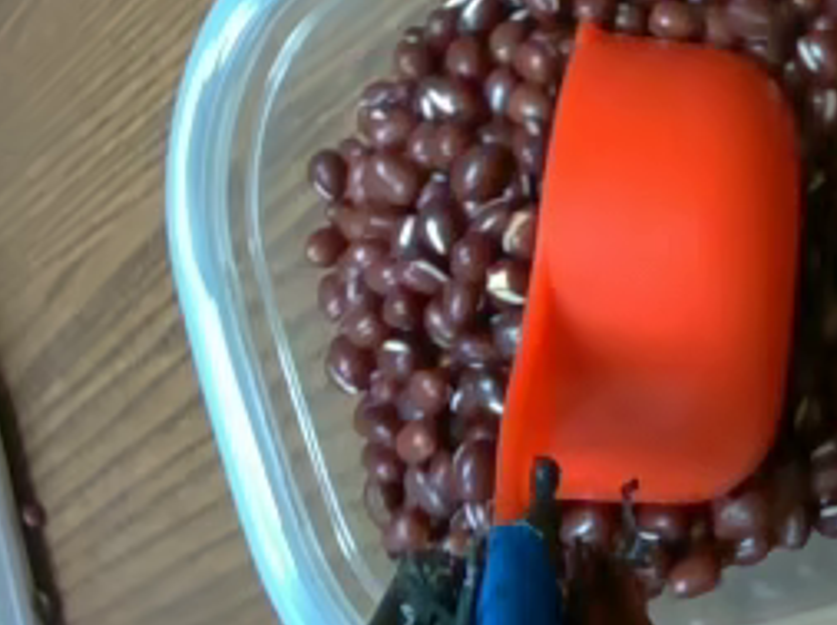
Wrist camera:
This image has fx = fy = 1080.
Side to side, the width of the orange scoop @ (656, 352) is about 3.0 centimeters.
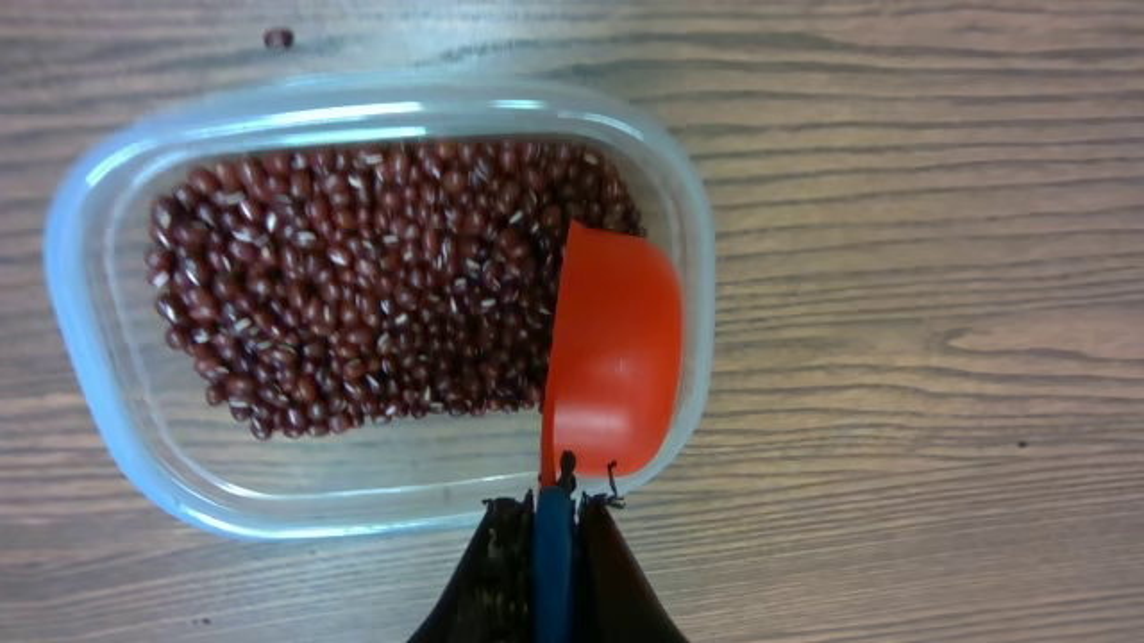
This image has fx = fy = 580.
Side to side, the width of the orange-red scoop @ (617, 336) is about 2.9 centimeters.
